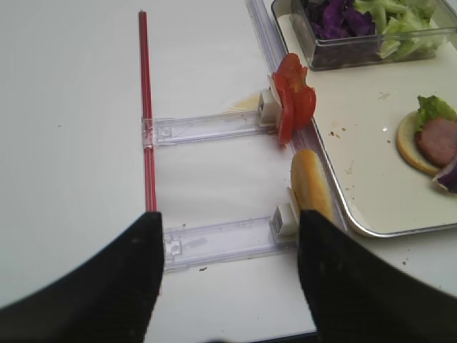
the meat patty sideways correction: Right: 21.6 centimeters
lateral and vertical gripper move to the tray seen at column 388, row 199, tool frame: Right: 16.2 centimeters and down: 10.3 centimeters
